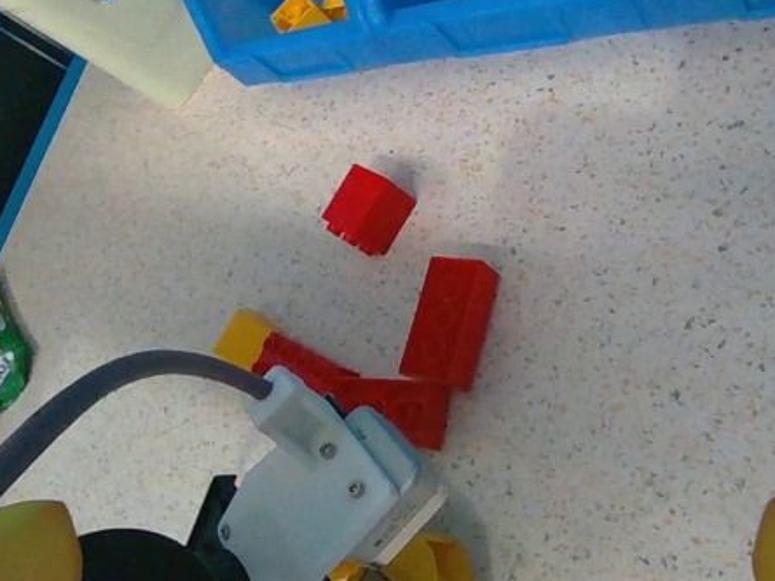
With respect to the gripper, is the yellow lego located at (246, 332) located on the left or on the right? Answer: left
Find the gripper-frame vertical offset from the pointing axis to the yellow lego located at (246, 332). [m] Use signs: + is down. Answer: 0.141
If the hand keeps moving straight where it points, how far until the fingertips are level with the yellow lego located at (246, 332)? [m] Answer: 0.292
